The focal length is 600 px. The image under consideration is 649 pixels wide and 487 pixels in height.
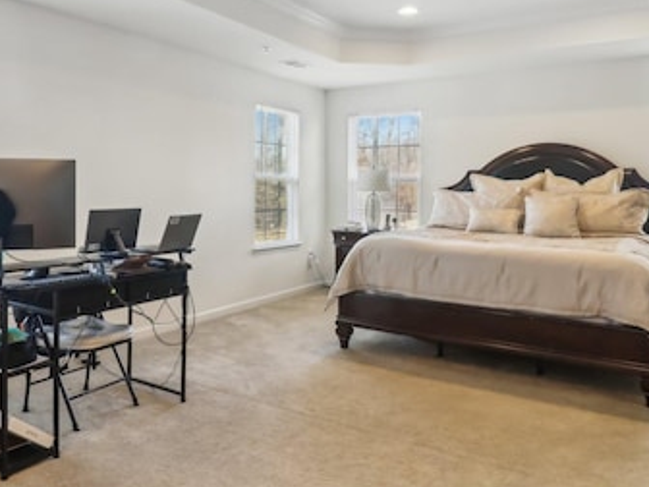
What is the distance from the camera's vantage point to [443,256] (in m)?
4.30

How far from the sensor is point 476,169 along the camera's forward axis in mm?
6477

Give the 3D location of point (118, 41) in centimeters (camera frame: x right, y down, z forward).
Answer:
(-158, -155, 434)

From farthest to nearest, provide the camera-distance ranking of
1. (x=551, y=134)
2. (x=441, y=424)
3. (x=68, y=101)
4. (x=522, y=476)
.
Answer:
(x=551, y=134) → (x=68, y=101) → (x=441, y=424) → (x=522, y=476)

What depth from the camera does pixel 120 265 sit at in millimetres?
3076

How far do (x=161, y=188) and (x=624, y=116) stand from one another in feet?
14.1

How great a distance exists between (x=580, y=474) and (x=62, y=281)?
243 centimetres

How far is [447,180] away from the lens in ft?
21.8

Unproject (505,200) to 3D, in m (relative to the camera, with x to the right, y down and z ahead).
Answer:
(1.62, -0.42, 5.74)

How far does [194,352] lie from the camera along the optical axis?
4.40 m

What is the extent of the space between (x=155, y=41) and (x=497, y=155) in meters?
3.64

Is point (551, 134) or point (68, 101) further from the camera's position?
point (551, 134)

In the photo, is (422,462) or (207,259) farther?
(207,259)

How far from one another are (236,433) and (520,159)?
429 cm

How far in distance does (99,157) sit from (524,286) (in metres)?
3.06

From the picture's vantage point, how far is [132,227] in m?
3.31

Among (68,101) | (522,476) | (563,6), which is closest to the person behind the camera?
(522,476)

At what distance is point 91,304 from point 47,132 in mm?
1631

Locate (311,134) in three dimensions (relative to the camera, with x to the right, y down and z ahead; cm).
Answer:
(-16, -129, 700)

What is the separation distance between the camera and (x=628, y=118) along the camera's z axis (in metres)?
5.86

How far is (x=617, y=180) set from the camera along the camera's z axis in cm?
562

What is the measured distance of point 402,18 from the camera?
17.7ft

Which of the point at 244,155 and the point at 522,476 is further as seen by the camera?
the point at 244,155
